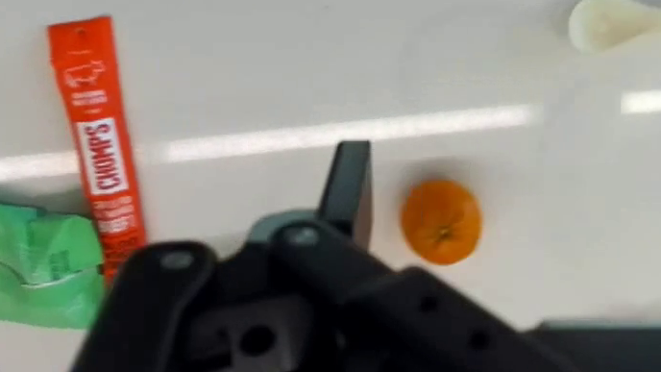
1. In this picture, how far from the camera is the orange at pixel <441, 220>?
Approx. 43.9 cm
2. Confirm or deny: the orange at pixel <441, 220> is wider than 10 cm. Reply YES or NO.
NO
